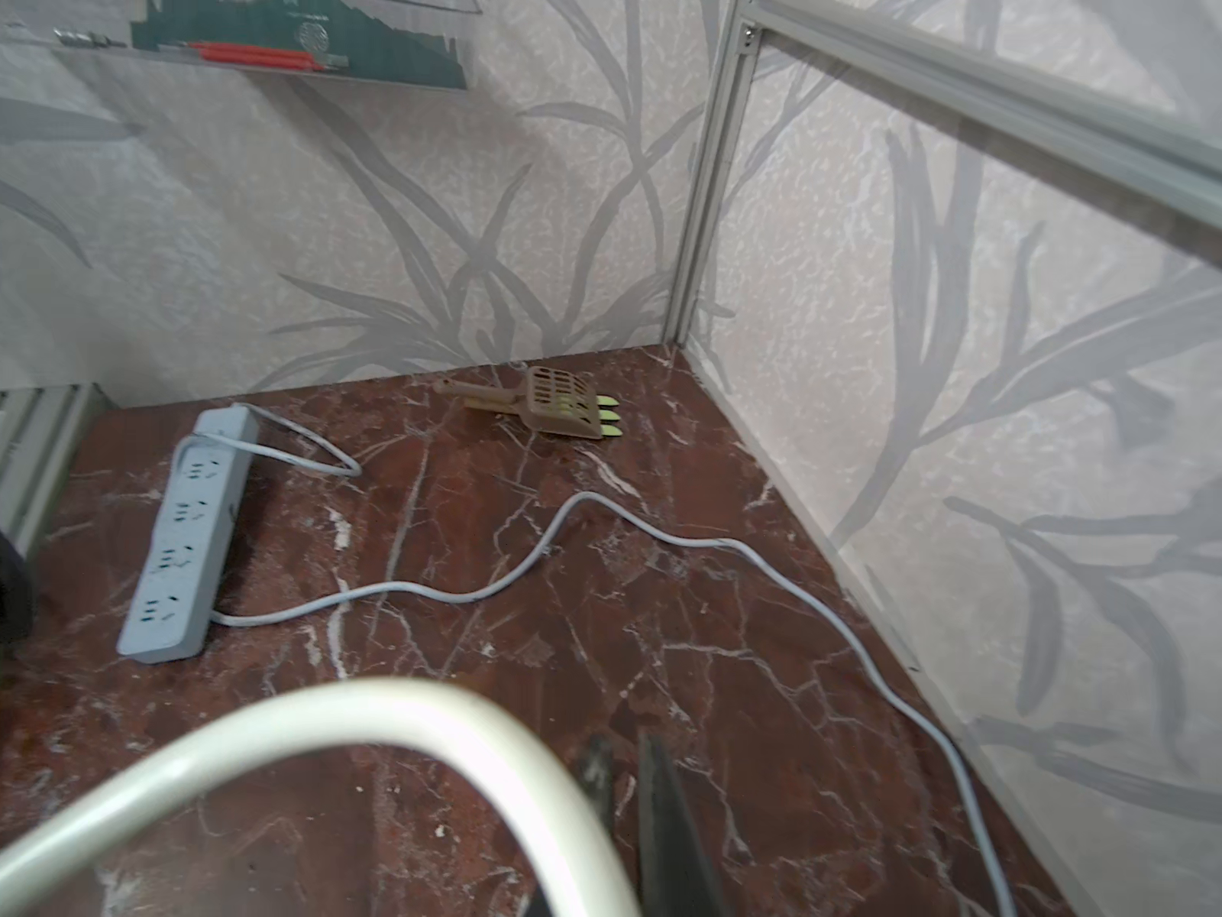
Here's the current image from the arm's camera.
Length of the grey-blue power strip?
184 millimeters
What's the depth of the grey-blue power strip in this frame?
389 millimeters
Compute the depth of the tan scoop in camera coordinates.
608 millimeters
